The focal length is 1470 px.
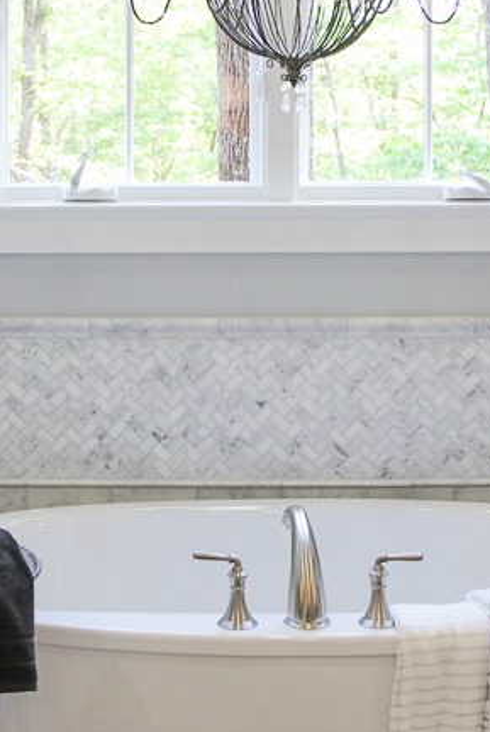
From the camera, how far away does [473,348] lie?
3.41 m

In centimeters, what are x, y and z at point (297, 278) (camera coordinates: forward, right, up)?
(343, 12, 20)

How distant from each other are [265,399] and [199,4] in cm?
94

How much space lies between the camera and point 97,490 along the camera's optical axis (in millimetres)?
3444

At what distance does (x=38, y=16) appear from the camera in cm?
347

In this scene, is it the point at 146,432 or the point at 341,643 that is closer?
the point at 341,643

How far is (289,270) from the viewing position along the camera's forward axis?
3.42 meters

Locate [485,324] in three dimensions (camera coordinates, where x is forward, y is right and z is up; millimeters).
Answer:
(3399, 558, 97)

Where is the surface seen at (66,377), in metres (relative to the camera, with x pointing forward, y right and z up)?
(3.42, -0.41, -0.02)

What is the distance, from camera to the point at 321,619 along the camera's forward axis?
2.55 m

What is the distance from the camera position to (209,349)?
3.40 meters

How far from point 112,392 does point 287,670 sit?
1076mm

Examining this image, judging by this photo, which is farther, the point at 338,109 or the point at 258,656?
the point at 338,109

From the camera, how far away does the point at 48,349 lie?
3.41 m

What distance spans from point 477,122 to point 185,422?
100cm

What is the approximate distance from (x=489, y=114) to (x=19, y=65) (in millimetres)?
1128

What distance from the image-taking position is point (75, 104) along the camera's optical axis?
11.5 feet

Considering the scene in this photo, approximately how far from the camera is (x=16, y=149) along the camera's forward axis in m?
3.51

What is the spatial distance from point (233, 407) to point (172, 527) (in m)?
0.32

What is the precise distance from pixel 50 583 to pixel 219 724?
2.51ft

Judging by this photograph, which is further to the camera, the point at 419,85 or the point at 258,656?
the point at 419,85
